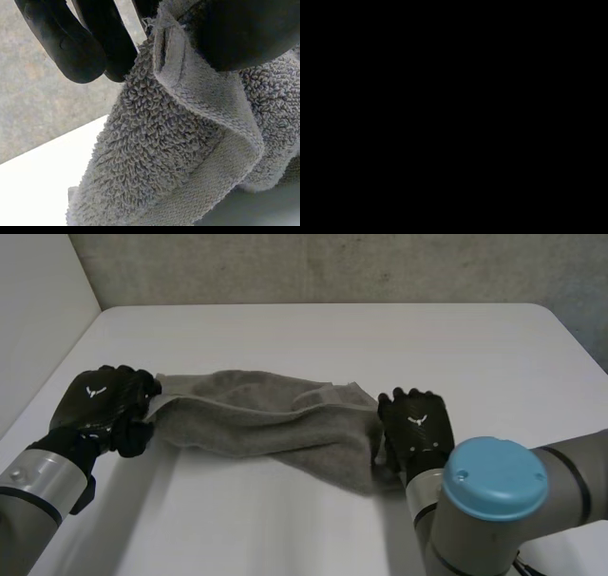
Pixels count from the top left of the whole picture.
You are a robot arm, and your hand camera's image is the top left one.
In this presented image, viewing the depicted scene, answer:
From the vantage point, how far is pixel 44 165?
1.891 ft

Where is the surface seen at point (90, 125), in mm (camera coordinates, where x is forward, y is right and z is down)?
(682, -124, 26)

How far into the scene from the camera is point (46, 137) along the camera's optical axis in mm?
689

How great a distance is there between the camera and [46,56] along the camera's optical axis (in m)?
0.656

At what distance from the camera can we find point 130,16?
0.684 m

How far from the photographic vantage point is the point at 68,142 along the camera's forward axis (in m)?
0.640

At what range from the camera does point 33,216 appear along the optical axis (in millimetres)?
434

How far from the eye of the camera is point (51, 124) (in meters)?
0.687

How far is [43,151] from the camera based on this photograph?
2.117 feet

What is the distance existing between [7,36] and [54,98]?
0.152 metres

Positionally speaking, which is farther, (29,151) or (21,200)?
(29,151)

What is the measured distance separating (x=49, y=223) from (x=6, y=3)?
0.436 meters

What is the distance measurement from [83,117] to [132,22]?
23.6 cm

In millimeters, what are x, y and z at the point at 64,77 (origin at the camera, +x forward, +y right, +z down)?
(672, -180, -75)

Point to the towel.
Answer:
[180, 163]

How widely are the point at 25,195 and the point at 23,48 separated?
299 mm
